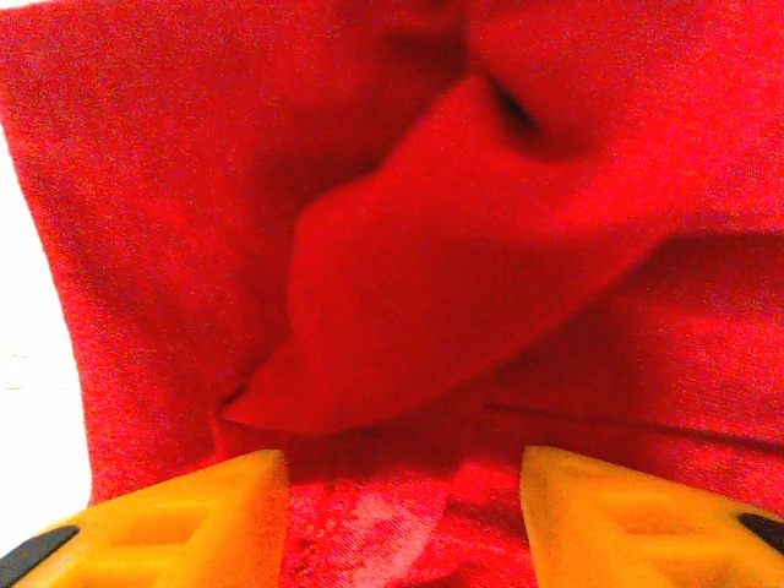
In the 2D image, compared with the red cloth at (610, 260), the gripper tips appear lower.
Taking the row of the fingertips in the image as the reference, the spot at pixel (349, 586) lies below it.
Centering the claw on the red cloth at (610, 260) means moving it 3.0 cm to the right and 4.5 cm up.
